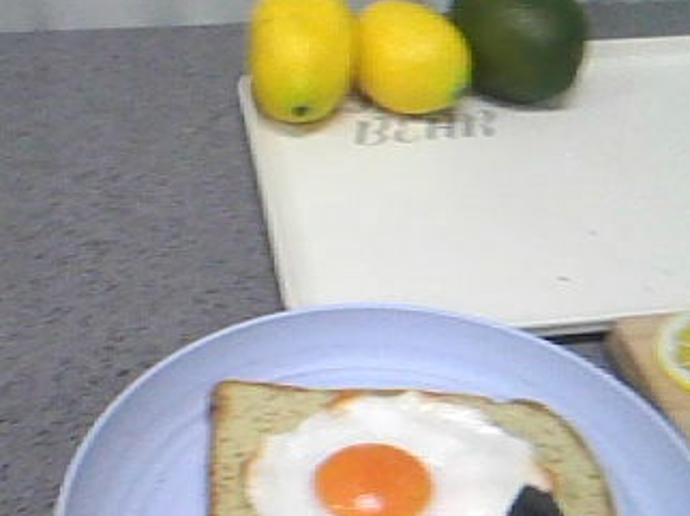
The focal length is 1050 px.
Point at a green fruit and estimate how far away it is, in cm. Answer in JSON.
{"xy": [523, 22], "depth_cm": 58.2}
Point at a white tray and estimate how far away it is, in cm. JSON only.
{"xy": [628, 200], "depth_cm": 54.5}
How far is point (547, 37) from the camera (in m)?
0.582
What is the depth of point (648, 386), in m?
0.423
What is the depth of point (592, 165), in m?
0.570
